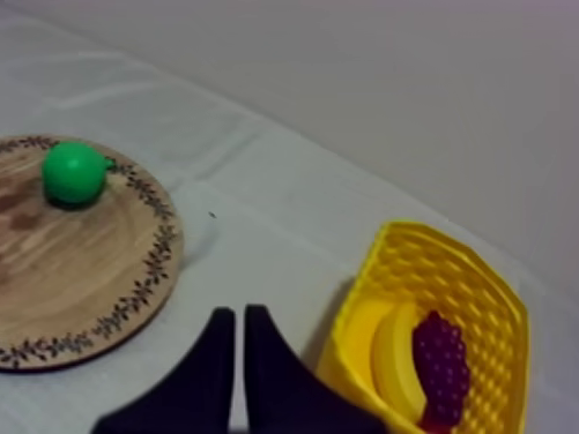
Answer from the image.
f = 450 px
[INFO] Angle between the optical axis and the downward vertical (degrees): 51
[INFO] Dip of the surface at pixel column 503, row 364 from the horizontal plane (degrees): 76
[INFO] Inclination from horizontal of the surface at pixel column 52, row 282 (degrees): 2
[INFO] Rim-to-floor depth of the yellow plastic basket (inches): 4
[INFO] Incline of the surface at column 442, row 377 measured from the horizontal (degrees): 28
